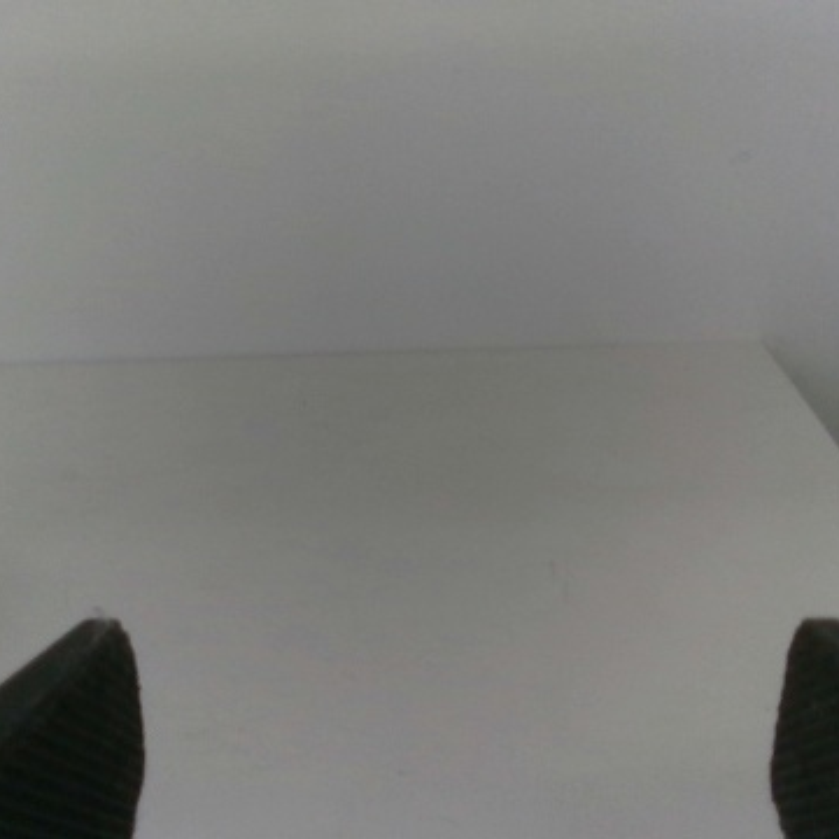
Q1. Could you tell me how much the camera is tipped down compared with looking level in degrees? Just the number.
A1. 27

